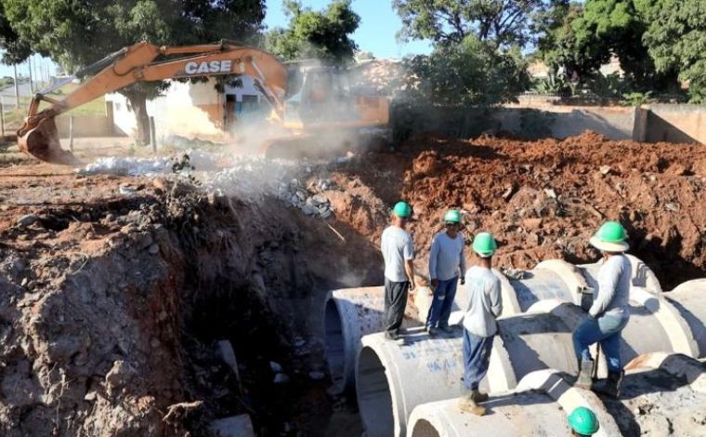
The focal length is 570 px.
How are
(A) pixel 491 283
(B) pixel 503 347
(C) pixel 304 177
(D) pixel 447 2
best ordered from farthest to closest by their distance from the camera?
(D) pixel 447 2 → (C) pixel 304 177 → (B) pixel 503 347 → (A) pixel 491 283

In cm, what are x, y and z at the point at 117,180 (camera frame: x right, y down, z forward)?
(-394, -63, 955)

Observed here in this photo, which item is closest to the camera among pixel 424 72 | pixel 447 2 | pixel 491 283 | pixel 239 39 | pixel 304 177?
pixel 491 283

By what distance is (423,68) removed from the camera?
19.4 m

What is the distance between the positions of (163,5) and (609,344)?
1340 centimetres

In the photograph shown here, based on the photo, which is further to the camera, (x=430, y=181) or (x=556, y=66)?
(x=556, y=66)

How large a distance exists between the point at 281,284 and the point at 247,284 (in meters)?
0.93

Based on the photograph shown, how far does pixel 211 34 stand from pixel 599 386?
44.7 feet

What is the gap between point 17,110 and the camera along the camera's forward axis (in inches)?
1012

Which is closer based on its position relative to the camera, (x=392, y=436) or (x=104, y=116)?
(x=392, y=436)

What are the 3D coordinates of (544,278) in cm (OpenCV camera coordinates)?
(272, 85, 809)

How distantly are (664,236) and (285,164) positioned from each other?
765 centimetres

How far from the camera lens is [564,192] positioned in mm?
11992

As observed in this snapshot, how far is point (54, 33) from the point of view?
14.3 m

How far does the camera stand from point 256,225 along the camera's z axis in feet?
31.1

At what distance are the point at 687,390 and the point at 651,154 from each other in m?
11.0

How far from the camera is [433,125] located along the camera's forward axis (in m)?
19.1

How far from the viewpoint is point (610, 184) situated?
1248 centimetres

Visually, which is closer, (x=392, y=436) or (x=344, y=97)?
(x=392, y=436)

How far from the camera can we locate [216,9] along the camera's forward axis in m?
15.7

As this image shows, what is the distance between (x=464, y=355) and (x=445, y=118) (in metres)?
15.2

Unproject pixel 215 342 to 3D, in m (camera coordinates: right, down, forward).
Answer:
(-1.75, 1.57, 7.23)

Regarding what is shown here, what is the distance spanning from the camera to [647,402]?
4.85m
